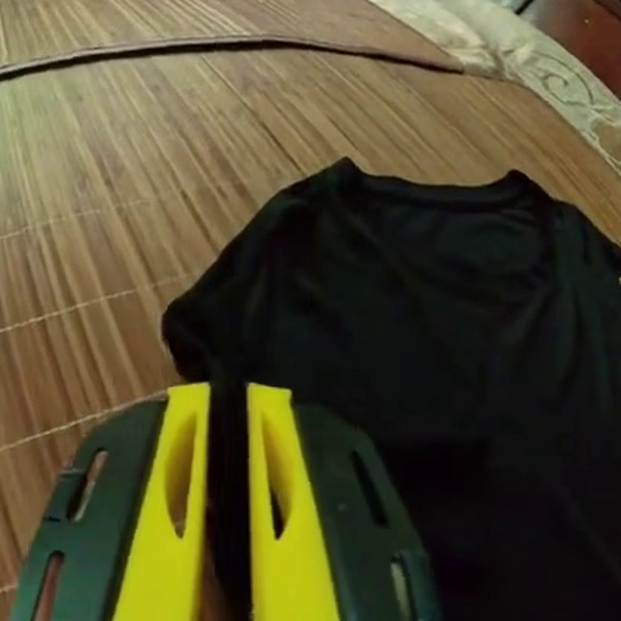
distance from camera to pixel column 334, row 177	31.7 centimeters
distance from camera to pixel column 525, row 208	42.0 centimeters
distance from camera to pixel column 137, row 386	18.2 centimeters
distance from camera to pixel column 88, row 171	25.1 centimeters
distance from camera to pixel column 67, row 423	16.0 centimeters
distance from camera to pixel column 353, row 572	6.7 centimeters
